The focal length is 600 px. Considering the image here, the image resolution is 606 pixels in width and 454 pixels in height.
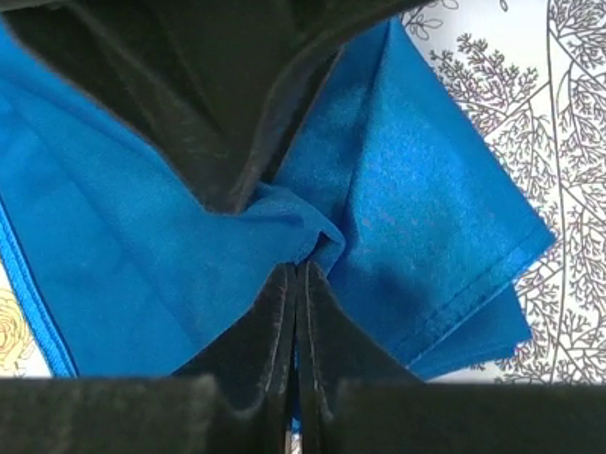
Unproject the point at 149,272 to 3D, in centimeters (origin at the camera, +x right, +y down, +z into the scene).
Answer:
(-4.7, 1.4, 18.2)

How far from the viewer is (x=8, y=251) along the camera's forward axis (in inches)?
7.87

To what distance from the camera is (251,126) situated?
13.1 cm

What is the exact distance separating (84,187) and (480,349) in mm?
130

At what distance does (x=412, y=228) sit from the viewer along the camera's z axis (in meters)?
0.15

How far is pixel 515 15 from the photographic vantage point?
0.17 meters

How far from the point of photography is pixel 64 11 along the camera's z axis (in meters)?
0.12

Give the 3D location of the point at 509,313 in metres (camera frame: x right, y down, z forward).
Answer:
(0.055, 0.023, 0.159)

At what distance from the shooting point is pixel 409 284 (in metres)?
0.15

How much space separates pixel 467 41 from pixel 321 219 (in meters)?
0.07

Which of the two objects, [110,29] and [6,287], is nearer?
[110,29]

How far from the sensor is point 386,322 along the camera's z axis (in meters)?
0.15

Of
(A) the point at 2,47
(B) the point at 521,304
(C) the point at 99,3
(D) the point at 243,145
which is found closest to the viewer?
(C) the point at 99,3

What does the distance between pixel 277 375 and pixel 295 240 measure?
8.2 centimetres

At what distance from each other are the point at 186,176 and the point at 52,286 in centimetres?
7.3

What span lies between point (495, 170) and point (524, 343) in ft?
0.16

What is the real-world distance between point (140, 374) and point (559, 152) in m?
0.14

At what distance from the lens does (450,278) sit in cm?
15.0

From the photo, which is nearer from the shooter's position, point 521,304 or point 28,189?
point 521,304

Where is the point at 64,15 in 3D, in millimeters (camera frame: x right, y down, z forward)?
(-49, -43, 120)

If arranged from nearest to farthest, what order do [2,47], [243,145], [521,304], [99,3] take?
[99,3]
[243,145]
[521,304]
[2,47]

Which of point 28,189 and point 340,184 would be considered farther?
point 28,189

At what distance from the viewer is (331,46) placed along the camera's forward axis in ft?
0.32
